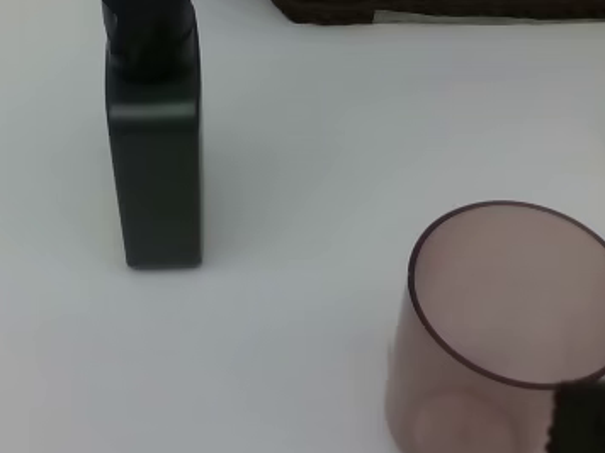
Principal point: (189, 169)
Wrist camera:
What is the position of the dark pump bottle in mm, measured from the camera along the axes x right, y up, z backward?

(-13, 37, -348)

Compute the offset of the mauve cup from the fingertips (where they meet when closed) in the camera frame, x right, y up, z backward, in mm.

(109, -14, -226)

